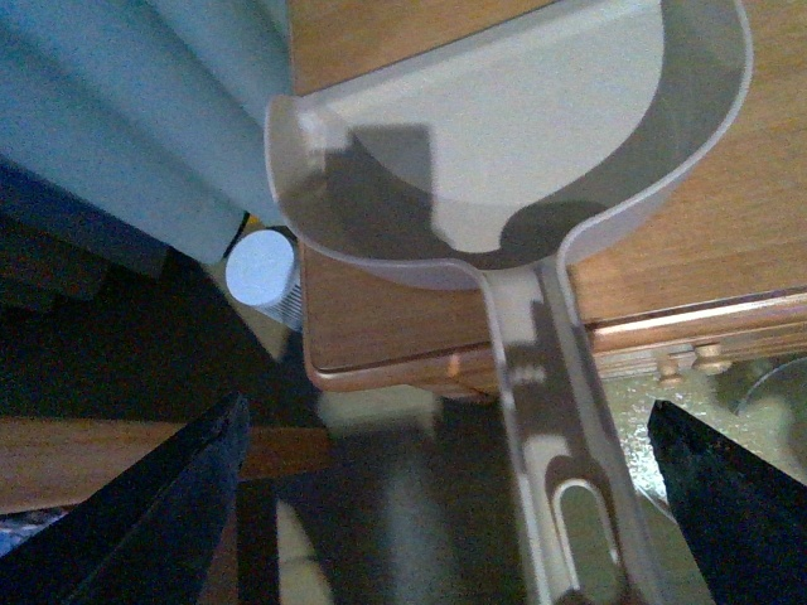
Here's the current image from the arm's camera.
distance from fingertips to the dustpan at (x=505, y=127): 218 mm.
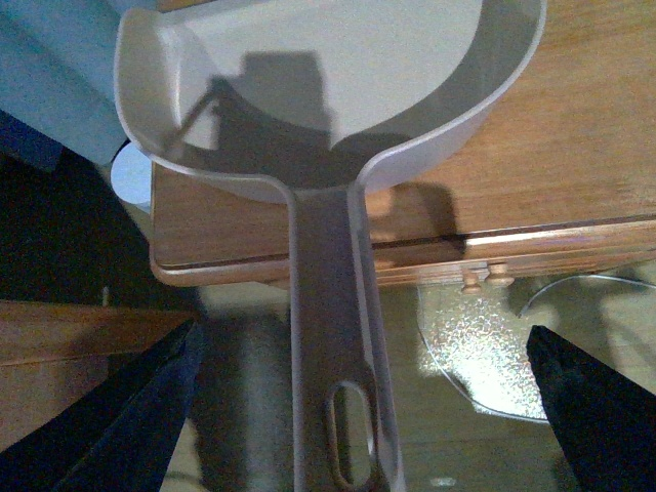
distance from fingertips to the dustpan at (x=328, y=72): 193 mm.
